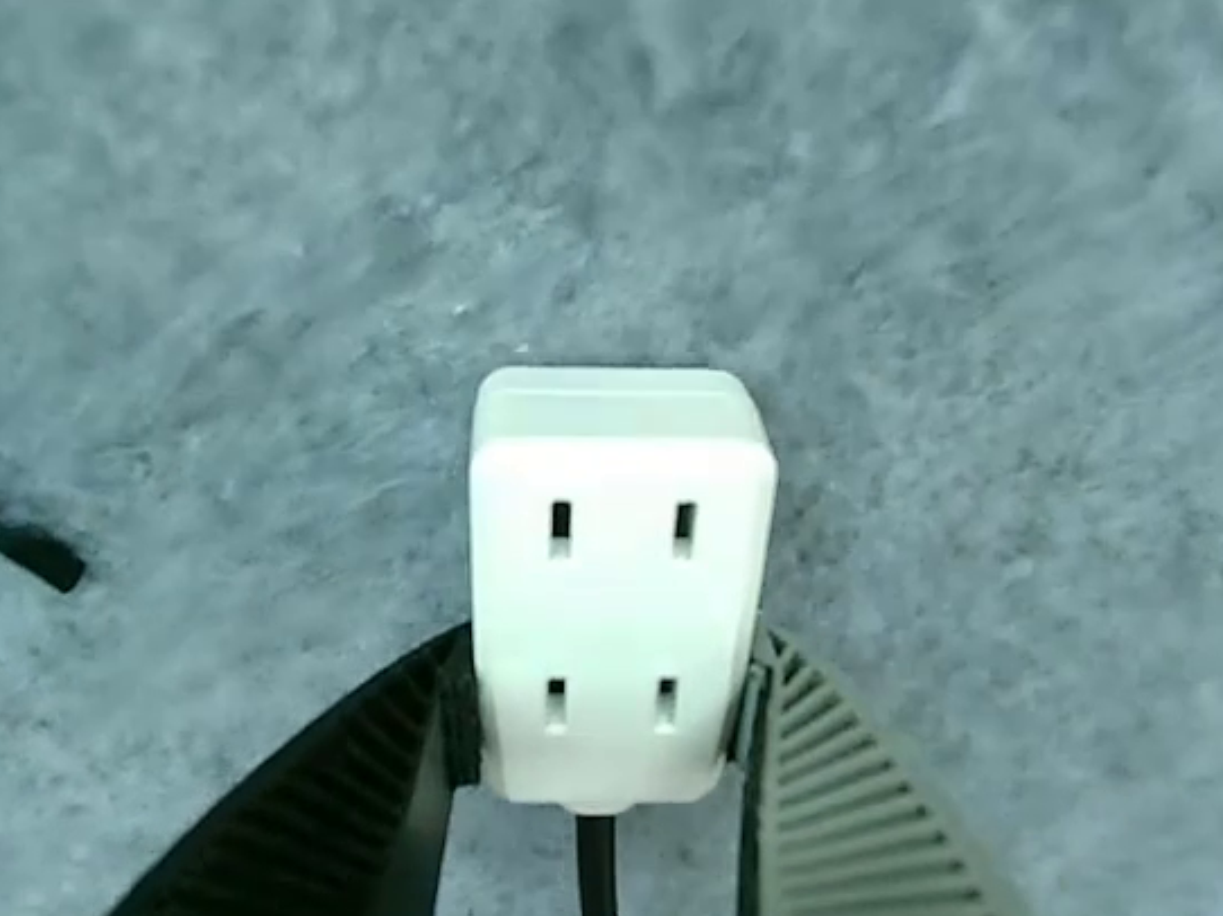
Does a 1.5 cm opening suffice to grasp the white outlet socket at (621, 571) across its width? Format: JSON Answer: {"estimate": false}
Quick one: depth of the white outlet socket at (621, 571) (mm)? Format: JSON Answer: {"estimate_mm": 108}
